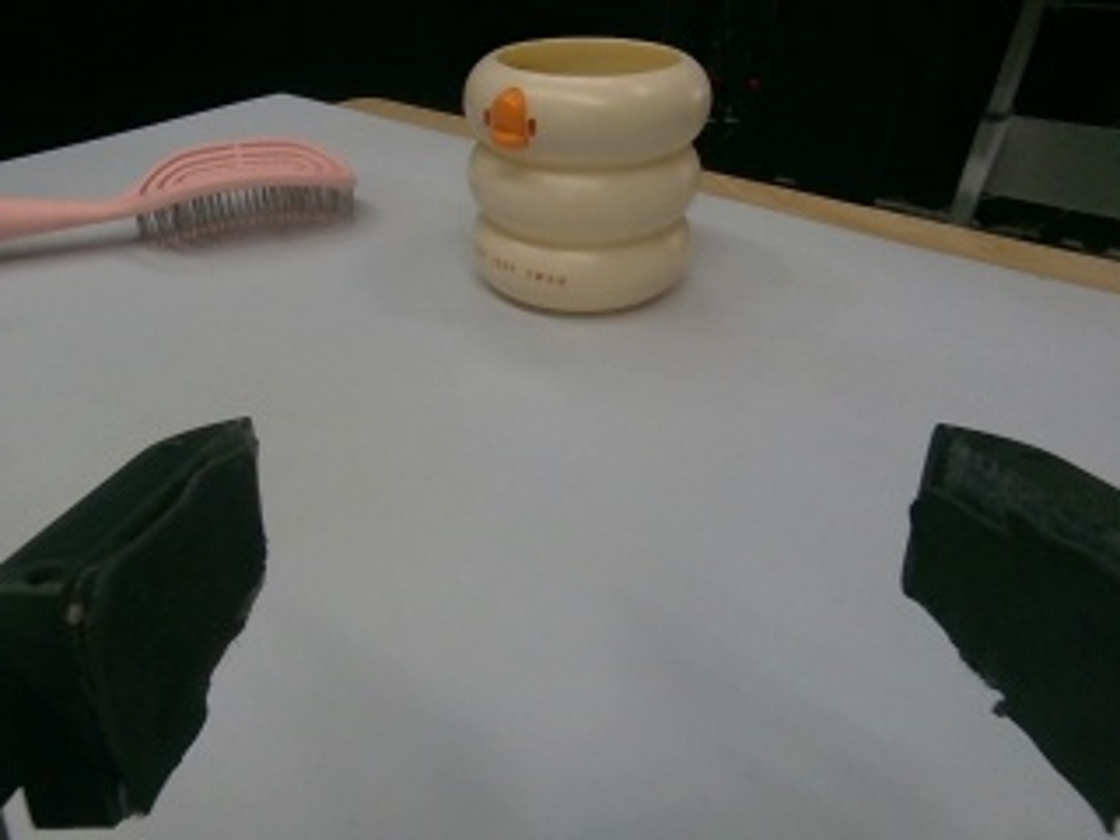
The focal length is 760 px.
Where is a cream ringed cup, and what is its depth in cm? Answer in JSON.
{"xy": [582, 169], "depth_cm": 29.7}
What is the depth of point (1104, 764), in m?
0.06
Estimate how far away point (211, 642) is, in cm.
7.7
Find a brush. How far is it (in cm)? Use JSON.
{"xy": [124, 208], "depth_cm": 39.1}
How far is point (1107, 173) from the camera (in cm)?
139.6
